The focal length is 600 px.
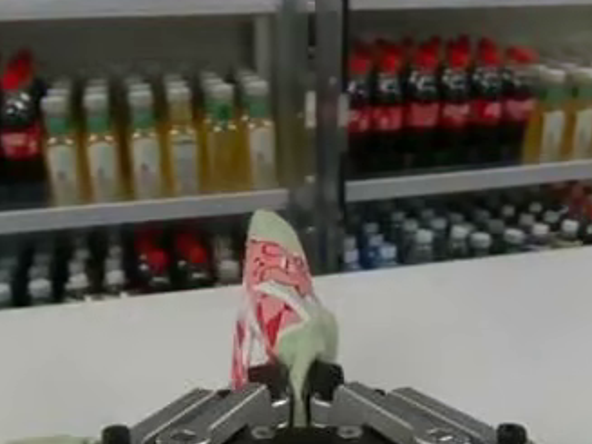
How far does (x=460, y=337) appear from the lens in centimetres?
53.1

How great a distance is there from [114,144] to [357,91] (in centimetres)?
46.5

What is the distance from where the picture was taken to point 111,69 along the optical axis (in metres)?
1.27

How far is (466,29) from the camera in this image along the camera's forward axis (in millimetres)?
1519

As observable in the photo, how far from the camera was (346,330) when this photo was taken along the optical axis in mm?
536

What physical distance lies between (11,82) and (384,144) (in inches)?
27.53

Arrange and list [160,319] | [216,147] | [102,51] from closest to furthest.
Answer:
1. [160,319]
2. [216,147]
3. [102,51]

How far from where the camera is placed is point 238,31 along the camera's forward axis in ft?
4.47

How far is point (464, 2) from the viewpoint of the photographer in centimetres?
114.5

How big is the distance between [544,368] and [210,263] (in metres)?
0.81

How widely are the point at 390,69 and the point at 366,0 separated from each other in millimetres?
147

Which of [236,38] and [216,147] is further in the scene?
[236,38]

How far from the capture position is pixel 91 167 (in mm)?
1051

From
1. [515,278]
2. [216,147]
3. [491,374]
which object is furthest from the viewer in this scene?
[216,147]

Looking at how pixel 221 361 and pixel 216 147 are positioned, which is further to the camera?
pixel 216 147

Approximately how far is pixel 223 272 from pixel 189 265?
0.07 meters

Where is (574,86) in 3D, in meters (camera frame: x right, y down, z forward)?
(0.580, -0.283, 1.272)

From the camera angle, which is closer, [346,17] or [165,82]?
[346,17]

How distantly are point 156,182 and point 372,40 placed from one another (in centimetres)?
65.5

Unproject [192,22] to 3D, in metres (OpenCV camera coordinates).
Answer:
(-0.234, -0.447, 1.327)

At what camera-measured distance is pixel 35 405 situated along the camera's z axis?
430mm

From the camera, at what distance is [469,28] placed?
1.52 metres

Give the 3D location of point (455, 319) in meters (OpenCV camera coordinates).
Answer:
(0.146, 0.090, 0.558)
